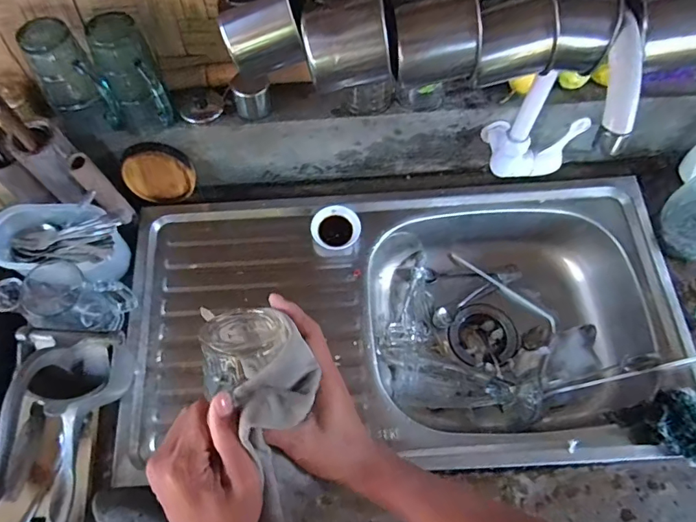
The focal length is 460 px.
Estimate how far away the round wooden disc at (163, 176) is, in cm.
67.0
